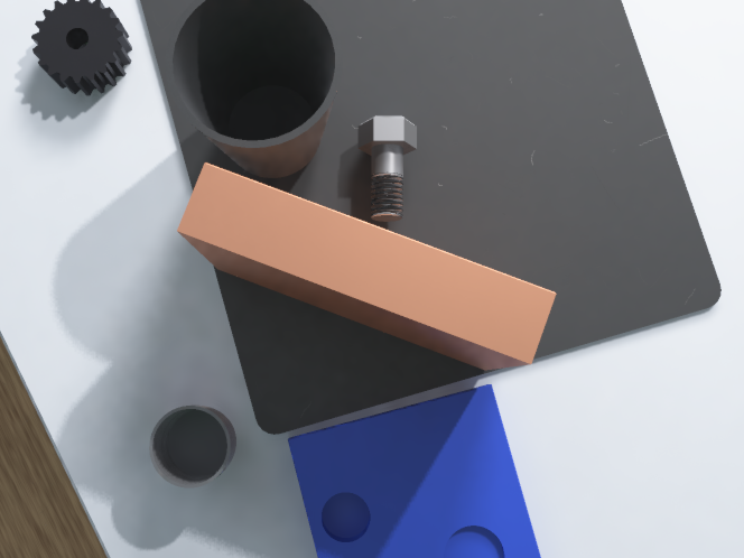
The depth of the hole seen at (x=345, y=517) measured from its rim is 1.1 centimeters.
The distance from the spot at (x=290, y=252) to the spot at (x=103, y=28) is 18.0 centimeters.
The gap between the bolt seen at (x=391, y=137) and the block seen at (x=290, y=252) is 2.0 centimeters.
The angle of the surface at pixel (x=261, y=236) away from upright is 90°.
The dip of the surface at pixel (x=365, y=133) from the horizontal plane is 60°.
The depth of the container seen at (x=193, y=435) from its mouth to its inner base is 2.6 centimeters.
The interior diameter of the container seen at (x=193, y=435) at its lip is 3.4 centimeters.
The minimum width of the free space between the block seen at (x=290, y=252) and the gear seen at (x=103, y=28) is 9.5 centimeters.
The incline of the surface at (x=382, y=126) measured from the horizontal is 0°.
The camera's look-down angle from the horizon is 82°.
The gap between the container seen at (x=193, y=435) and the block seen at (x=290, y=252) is 6.3 centimeters.
